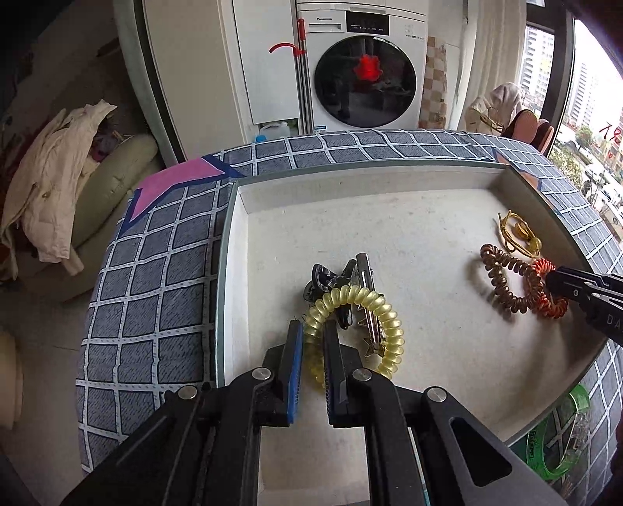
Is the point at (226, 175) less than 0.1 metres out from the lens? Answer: no
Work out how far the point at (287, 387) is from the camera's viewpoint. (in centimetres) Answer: around 7.1 centimetres
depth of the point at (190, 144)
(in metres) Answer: around 0.761 metres
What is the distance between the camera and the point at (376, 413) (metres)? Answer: around 0.057 metres
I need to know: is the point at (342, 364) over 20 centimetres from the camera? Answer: no
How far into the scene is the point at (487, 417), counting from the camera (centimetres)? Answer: around 9.2 centimetres
